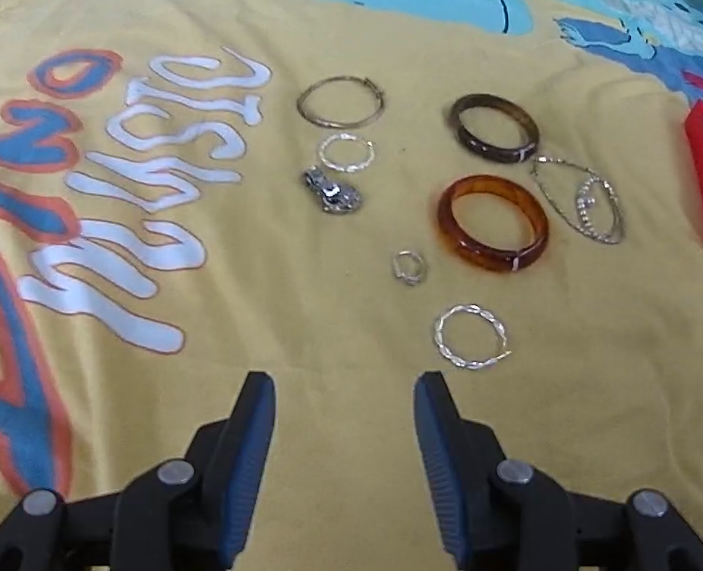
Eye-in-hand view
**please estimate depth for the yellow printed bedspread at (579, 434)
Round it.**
The yellow printed bedspread at (579, 434) sits about 21 centimeters away.

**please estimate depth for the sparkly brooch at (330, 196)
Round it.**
The sparkly brooch at (330, 196) sits about 29 centimeters away.

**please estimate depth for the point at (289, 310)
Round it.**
The point at (289, 310) sits about 24 centimeters away.

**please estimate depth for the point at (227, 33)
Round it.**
The point at (227, 33) sits about 39 centimeters away.

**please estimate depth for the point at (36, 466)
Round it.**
The point at (36, 466) sits about 17 centimeters away.

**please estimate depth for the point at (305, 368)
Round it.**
The point at (305, 368) sits about 22 centimeters away.

